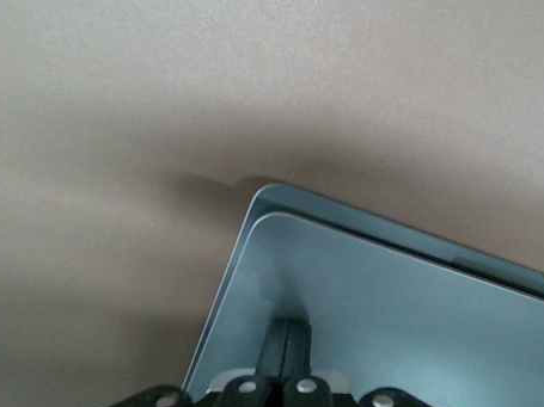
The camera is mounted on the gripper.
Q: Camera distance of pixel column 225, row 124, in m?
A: Somewhere near 0.171 m.
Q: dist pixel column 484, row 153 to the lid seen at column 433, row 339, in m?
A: About 0.080 m apart.
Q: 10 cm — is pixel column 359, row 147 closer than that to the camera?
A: no
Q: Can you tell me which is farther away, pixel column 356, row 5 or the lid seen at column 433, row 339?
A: The lid seen at column 433, row 339 is further away.
